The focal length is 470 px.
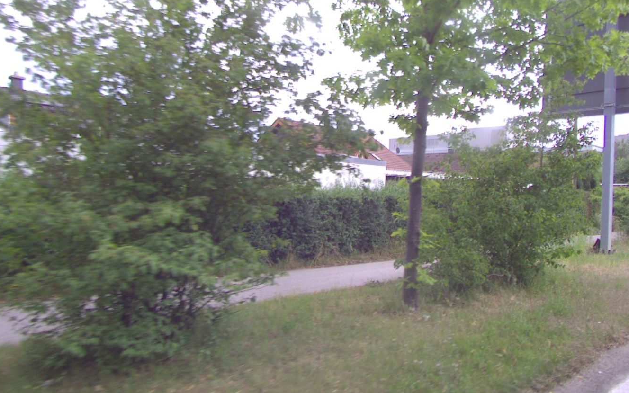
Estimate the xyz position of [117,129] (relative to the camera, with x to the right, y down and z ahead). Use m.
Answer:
(-1.48, -0.48, 3.49)

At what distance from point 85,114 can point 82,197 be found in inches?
29.7

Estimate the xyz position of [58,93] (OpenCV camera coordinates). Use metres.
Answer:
(-2.16, -0.84, 3.95)

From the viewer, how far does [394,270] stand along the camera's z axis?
10.6 metres

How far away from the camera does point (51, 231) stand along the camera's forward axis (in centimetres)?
320

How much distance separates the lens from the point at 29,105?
397cm

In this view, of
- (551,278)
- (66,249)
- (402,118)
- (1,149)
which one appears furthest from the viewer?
(551,278)

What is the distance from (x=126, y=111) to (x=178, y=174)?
585 mm

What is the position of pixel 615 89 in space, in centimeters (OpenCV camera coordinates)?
(825, -282, 1302)

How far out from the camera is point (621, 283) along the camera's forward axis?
743 centimetres

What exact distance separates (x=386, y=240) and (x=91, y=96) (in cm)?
1109

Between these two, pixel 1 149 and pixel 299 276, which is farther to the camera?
pixel 299 276

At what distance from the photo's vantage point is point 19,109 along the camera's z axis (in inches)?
156

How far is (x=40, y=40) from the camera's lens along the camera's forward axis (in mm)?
2916

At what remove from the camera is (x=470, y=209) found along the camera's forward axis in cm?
757

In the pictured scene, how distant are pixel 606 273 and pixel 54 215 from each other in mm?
8855

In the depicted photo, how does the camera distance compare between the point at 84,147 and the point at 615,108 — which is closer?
the point at 84,147

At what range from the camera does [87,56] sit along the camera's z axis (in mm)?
3127

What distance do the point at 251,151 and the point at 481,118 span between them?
4.14 meters

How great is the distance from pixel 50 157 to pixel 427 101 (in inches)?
167

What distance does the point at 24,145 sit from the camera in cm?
356

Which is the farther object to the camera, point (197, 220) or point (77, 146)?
point (197, 220)

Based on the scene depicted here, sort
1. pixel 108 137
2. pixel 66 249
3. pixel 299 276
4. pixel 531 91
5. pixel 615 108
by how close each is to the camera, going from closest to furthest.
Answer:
pixel 108 137 → pixel 66 249 → pixel 531 91 → pixel 299 276 → pixel 615 108
